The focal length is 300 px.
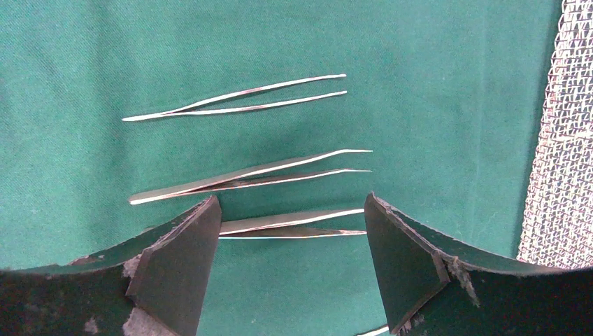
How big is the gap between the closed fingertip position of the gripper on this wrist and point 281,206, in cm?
1.6

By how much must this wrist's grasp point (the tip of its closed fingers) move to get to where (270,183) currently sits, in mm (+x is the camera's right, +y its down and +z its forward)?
(-11, -9, 8)

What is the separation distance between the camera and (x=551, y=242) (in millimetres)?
252

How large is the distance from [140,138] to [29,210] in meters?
0.054

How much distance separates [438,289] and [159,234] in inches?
3.23

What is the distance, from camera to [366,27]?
14.9 cm

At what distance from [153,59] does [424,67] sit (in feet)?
0.450

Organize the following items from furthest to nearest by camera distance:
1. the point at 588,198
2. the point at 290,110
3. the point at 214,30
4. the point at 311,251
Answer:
the point at 588,198, the point at 311,251, the point at 290,110, the point at 214,30

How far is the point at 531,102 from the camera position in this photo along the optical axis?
7.82 inches

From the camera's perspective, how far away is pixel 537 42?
185mm

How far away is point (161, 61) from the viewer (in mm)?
126

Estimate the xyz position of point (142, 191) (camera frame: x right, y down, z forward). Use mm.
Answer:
(-70, 10, 138)

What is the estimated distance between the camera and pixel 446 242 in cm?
8.9

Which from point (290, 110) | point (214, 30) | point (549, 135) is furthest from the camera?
point (549, 135)

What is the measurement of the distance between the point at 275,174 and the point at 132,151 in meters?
0.067

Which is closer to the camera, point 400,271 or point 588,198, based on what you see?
point 400,271

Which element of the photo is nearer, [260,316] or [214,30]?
[214,30]

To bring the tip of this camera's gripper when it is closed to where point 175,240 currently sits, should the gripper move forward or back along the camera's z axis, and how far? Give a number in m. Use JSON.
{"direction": "back", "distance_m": 0.056}

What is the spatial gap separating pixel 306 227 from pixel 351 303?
0.071 m

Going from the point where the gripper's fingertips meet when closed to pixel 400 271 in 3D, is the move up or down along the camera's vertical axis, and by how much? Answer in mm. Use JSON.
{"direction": "down", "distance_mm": 17}

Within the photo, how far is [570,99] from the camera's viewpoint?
0.208 m

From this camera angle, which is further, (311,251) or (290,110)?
(311,251)

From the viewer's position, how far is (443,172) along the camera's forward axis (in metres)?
0.193

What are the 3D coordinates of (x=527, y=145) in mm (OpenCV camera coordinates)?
(163, -16, 210)

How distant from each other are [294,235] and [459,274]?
0.376 feet

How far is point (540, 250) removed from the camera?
9.86 inches

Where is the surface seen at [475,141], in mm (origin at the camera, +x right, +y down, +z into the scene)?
(117, -18, 194)
